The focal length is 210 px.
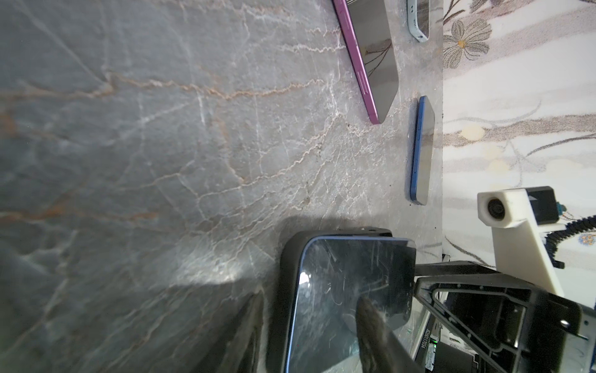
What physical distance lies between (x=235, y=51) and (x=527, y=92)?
2.120 feet

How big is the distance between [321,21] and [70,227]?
149 mm

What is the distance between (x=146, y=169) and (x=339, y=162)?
0.11 metres

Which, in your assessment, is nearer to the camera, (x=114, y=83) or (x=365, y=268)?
(x=114, y=83)

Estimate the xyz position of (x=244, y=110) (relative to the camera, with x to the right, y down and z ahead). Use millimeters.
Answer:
(-27, -30, 91)

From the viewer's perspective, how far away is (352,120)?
0.536ft

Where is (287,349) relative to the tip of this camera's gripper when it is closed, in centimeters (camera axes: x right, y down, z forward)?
(-0.8, 2.5, 0.8)

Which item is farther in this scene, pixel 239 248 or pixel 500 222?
pixel 500 222

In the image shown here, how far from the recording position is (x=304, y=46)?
120 millimetres

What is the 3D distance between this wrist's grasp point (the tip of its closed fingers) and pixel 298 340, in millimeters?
27

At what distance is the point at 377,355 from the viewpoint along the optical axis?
65mm

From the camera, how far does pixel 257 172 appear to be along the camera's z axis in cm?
9.7

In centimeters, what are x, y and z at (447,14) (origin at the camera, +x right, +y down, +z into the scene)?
(35.7, -39.8, 52.2)

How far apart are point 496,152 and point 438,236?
24.2 cm

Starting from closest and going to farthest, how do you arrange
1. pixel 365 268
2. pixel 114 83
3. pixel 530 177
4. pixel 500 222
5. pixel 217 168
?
pixel 114 83 → pixel 217 168 → pixel 365 268 → pixel 500 222 → pixel 530 177

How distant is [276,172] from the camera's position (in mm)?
106

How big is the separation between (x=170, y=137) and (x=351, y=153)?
0.409 feet

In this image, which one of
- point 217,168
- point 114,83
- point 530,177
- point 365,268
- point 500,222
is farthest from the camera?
point 530,177

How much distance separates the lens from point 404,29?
0.26 metres

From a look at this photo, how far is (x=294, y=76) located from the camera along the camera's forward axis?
0.375 feet

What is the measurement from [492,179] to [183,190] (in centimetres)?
66.6

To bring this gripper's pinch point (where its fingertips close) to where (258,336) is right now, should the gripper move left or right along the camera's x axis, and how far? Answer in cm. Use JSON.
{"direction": "left", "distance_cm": 2.0}

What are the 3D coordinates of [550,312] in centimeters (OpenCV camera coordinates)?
(17.8, 8.8, 15.1)

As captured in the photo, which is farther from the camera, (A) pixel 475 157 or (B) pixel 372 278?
(A) pixel 475 157

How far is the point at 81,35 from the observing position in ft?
0.18

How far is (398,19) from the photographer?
0.24m

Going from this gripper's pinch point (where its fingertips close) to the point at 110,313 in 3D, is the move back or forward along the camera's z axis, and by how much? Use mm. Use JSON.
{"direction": "back", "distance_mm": 34}
